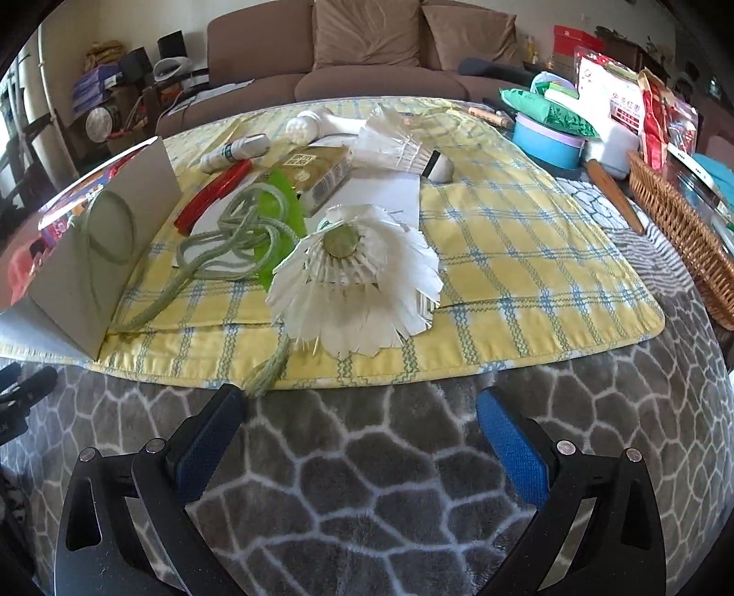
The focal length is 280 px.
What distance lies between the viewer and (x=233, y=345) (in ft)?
0.427

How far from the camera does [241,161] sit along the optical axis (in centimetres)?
24.4

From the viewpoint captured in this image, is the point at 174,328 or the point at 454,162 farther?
the point at 454,162

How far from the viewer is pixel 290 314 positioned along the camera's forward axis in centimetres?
12.8

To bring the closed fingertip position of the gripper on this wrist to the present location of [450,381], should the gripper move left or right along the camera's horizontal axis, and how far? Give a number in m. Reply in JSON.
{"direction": "right", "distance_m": 0.039}

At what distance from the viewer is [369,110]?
1.265ft

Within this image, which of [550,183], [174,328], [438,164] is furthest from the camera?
[550,183]

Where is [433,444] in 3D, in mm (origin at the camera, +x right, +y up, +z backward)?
(29, -56, -100)

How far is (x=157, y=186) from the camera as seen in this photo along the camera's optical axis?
0.187 metres

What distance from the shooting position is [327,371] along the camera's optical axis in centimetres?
12.1

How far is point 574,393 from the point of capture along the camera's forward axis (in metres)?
0.105

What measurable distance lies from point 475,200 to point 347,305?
0.475ft

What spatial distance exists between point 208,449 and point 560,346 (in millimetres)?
163

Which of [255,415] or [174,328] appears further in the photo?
[174,328]

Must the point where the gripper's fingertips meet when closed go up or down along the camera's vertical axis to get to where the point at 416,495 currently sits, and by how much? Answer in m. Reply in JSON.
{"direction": "down", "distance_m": 0.036}

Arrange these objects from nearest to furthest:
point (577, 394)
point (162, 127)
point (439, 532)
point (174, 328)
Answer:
point (439, 532) → point (577, 394) → point (174, 328) → point (162, 127)

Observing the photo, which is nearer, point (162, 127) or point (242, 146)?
point (242, 146)

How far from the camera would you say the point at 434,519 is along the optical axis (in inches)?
3.18

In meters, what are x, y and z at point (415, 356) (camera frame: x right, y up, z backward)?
(0.025, -0.024, -0.124)

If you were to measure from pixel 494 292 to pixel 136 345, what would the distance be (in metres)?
0.211

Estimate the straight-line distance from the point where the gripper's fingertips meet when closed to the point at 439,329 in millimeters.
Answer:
44

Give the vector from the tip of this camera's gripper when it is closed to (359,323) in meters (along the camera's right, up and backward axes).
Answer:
(-0.001, 0.027, -0.005)

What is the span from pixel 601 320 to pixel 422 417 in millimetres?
131

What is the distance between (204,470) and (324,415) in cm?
5.5

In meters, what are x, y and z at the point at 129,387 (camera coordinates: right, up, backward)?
(-0.130, -0.047, -0.115)

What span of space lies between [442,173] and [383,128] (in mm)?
62

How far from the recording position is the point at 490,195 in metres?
0.208
